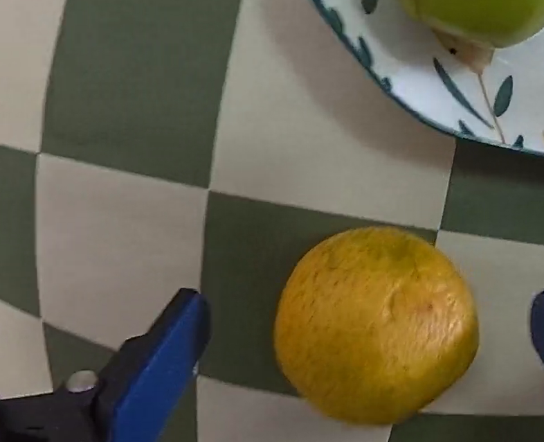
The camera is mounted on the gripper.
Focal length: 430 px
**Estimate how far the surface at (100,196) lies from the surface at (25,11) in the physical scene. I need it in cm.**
9 centimeters.

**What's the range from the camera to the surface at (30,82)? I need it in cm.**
15 centimeters.

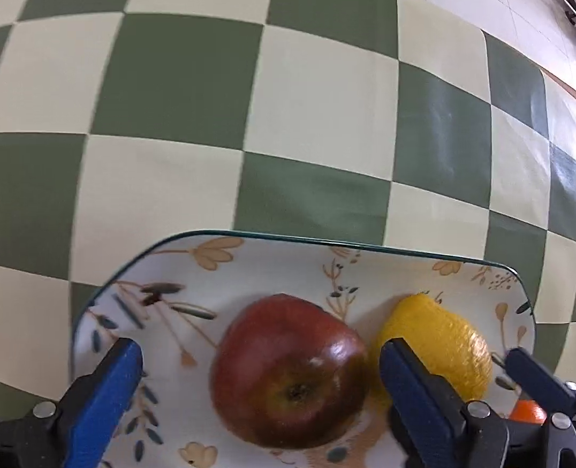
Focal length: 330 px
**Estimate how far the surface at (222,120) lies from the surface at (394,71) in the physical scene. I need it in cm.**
10 centimeters.

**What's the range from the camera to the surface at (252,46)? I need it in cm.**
15 centimeters.

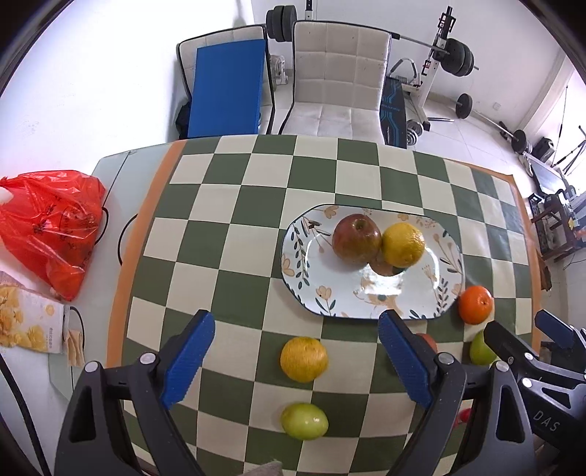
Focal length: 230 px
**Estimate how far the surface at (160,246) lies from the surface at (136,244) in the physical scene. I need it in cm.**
6 centimeters.

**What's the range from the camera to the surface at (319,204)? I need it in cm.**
34 centimeters.

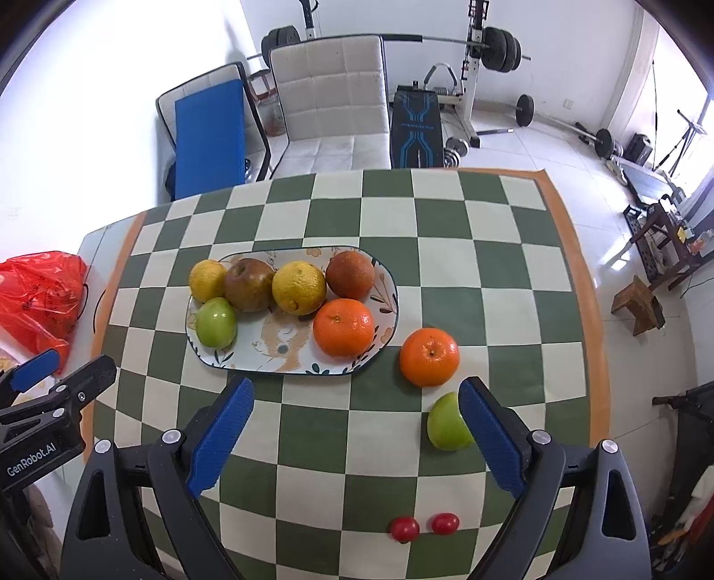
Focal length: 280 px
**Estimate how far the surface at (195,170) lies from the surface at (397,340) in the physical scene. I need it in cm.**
92 centimeters.

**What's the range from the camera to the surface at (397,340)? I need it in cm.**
30 centimeters.

